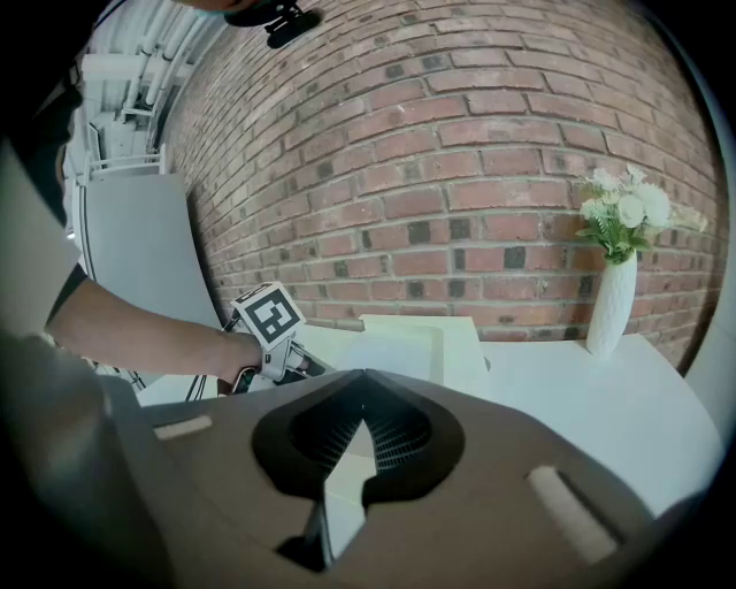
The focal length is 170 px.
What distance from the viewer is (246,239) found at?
528 millimetres

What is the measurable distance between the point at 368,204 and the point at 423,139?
16.4cm

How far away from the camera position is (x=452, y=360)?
0.23 m

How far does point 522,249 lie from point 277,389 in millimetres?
394

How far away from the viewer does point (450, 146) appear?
0.791ft

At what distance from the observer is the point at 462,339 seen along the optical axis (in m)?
0.27

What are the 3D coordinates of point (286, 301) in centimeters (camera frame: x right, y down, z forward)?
(-10.6, 1.6, 21.3)

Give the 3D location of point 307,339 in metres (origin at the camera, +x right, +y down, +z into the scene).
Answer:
(-0.165, 0.137, 0.446)

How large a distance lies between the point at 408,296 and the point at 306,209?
323 millimetres

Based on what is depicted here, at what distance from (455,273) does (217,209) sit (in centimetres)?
88.4

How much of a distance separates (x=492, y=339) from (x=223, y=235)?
974 millimetres

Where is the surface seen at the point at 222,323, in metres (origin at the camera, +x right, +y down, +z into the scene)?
(-0.922, 0.218, 0.898)

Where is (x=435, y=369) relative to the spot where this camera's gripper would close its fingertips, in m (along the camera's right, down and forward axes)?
(0.116, 0.078, 0.152)

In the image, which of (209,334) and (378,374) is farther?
(209,334)

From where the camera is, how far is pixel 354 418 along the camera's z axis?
0.09m

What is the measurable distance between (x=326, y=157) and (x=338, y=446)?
46.6 cm

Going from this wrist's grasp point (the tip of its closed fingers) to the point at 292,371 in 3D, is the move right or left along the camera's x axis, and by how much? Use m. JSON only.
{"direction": "left", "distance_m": 0.099}

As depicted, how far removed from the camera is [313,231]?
0.41 metres

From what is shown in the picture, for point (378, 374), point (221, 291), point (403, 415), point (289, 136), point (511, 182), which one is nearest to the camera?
point (403, 415)

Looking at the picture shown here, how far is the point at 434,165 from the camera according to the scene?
26.5 cm

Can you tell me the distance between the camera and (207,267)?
750 millimetres

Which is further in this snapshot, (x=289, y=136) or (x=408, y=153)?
(x=289, y=136)

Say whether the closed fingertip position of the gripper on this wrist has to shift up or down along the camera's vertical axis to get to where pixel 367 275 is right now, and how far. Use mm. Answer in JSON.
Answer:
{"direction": "up", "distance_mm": 85}

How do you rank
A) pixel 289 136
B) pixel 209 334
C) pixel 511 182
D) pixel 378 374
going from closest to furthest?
1. pixel 378 374
2. pixel 209 334
3. pixel 511 182
4. pixel 289 136

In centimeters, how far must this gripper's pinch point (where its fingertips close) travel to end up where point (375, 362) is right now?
24.0

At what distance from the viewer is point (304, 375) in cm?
22.8

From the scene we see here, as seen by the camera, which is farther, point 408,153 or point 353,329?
point 353,329
